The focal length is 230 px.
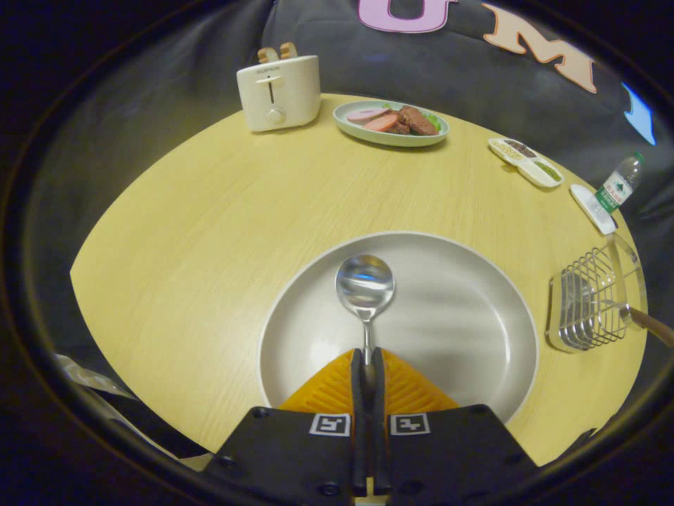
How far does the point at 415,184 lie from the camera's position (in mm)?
269

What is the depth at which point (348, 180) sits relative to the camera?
0.28 metres

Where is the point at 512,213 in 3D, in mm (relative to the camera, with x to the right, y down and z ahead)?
(232, -65, 238)

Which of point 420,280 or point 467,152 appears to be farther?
point 467,152

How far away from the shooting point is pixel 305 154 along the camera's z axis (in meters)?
0.32

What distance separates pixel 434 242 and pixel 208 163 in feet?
1.31

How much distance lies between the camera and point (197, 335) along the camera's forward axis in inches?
7.05

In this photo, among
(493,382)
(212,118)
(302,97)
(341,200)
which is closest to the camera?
(493,382)

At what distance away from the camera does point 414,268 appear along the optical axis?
195 mm

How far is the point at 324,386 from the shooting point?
9.5 centimetres

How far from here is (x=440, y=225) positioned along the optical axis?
231 mm

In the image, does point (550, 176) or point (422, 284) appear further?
point (550, 176)

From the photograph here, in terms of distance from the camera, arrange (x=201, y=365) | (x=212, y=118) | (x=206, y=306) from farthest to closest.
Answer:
(x=212, y=118) → (x=206, y=306) → (x=201, y=365)

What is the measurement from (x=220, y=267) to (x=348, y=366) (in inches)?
6.88

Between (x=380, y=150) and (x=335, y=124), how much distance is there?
141mm

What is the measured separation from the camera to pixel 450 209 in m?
0.24

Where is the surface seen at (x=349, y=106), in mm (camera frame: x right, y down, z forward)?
(13, -347, 383)

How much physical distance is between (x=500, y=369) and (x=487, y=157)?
1.271ft

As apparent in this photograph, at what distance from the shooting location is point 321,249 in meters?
0.22

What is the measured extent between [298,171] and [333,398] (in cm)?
29.6

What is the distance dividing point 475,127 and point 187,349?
70.3 cm

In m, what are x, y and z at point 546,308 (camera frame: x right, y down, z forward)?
(0.223, 0.068, 0.163)
